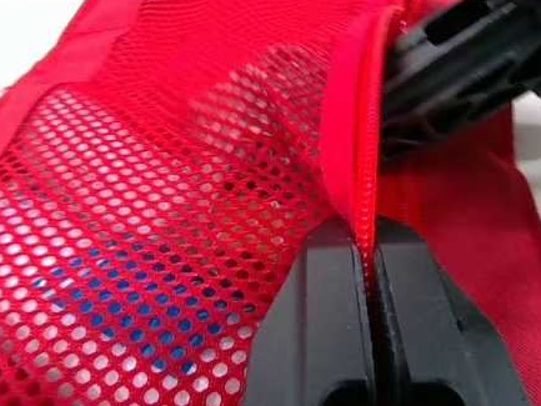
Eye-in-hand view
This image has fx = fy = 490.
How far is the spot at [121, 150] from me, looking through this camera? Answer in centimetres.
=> 13.6 cm.
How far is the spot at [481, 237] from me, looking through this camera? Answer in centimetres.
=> 12.5 cm.
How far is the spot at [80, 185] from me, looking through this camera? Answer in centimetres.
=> 12.7 cm.
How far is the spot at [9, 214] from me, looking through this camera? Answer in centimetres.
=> 12.5 cm.
